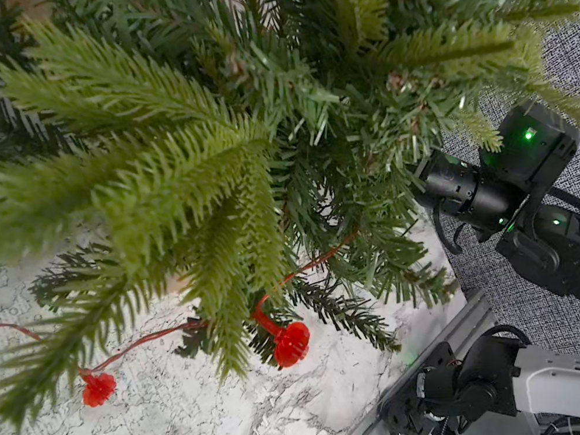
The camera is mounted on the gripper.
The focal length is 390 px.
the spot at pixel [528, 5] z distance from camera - 14.9 centimetres.
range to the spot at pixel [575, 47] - 59.4 centimetres.
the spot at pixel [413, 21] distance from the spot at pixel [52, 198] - 13.1 centimetres.
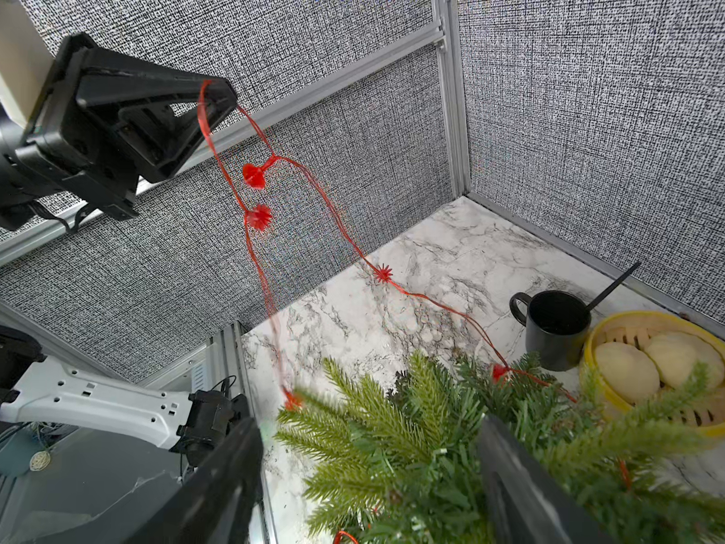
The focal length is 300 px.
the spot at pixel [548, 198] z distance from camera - 66.5 centimetres.
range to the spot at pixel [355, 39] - 61.9 centimetres.
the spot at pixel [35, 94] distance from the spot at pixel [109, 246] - 56.3 centimetres.
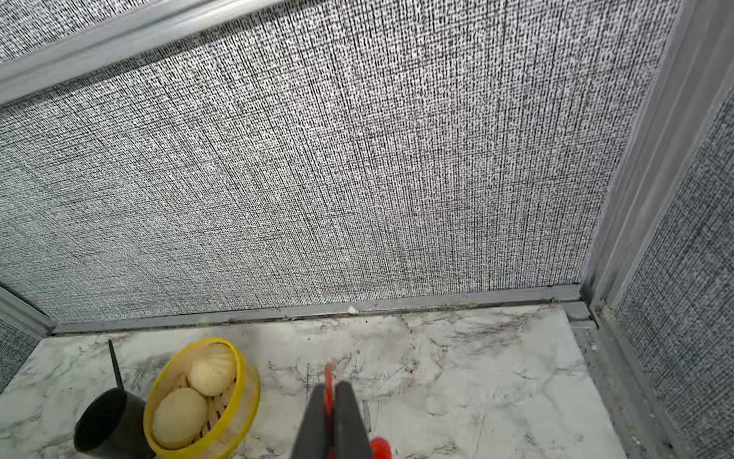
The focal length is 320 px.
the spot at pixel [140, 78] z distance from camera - 33.3 centimetres.
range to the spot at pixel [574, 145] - 37.8 centimetres.
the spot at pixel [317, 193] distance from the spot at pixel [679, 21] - 37.7 centimetres.
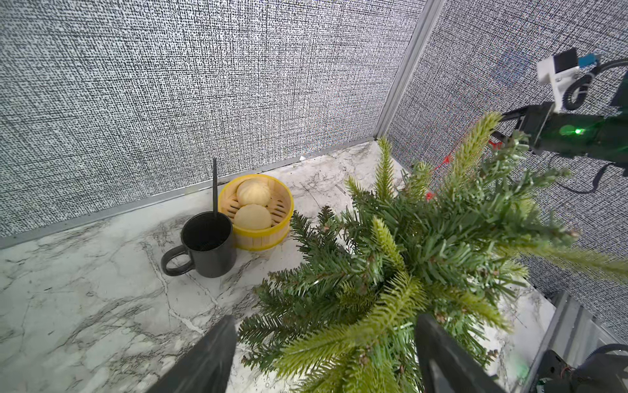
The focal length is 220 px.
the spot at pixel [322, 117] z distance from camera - 68.2 centimetres.
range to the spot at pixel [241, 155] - 60.3 centimetres.
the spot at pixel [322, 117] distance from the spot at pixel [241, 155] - 26.9 centimetres.
